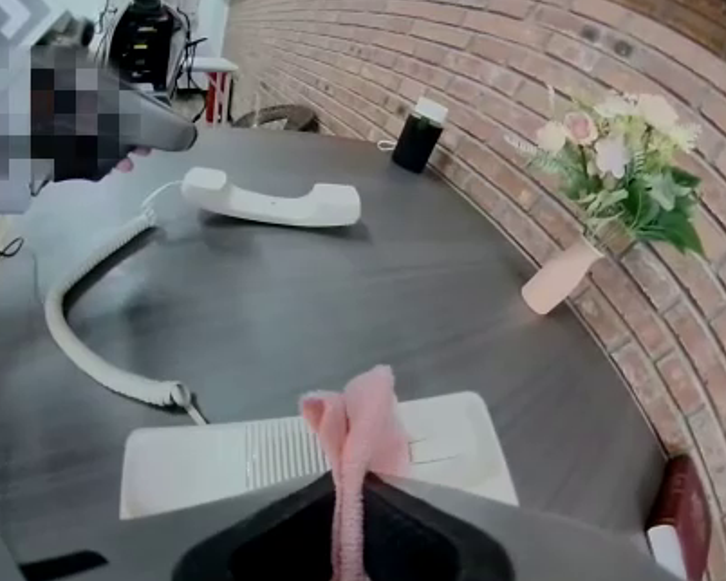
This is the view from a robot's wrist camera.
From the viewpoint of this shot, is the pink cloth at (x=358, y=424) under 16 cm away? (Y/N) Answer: Y
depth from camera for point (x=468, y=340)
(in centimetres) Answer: 28.6 cm
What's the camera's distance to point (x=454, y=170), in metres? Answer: 0.648 m
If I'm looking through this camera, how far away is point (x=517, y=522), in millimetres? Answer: 53 mm
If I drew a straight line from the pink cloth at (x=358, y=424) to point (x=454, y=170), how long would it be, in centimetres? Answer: 69.0 cm
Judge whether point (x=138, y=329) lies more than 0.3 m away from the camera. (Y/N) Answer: N
